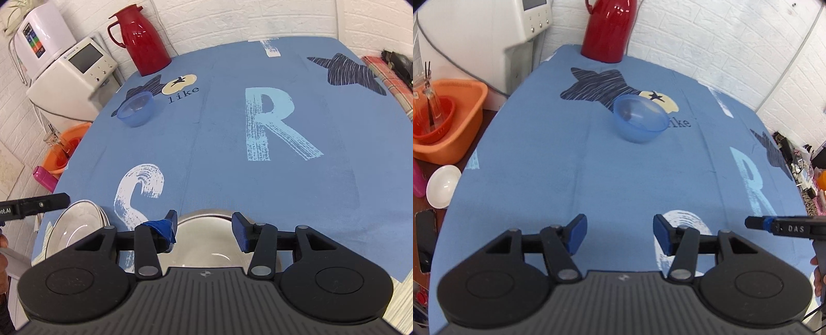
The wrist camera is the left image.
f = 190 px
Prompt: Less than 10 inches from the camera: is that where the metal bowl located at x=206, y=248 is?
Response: Yep.

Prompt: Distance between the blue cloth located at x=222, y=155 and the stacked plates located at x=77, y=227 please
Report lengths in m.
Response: About 0.304 metres.

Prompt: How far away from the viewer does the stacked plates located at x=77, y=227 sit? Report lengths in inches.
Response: About 11.7 inches.

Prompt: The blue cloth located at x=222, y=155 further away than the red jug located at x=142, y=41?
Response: Nope.

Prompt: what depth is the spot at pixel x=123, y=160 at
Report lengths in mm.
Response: About 385 millimetres.

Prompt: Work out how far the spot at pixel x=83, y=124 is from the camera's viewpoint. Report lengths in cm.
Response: About 77.1 centimetres.

